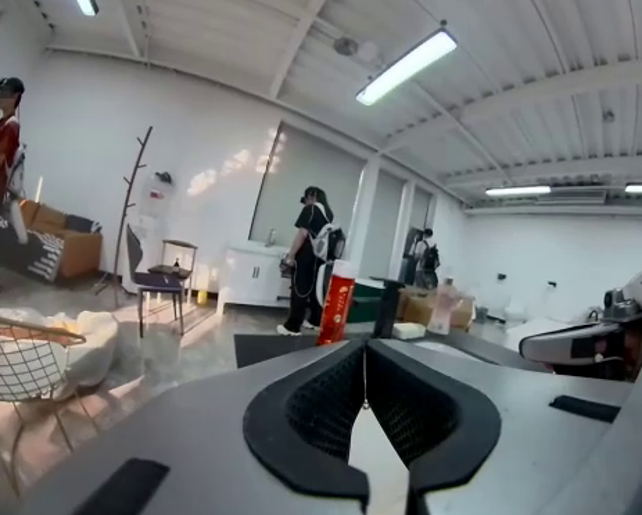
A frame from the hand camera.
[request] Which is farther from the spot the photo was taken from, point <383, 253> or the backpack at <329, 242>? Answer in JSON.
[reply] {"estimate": "point <383, 253>"}
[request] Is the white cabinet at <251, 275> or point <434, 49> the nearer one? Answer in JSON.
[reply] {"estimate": "point <434, 49>"}
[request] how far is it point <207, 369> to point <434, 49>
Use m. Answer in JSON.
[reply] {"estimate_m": 2.83}
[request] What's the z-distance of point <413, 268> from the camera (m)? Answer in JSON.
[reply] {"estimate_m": 4.05}
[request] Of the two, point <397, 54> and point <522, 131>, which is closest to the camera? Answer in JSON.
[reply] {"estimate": "point <397, 54>"}
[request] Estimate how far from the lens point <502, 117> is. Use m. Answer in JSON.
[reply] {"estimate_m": 1.59}
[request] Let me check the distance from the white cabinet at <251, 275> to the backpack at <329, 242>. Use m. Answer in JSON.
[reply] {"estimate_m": 0.96}
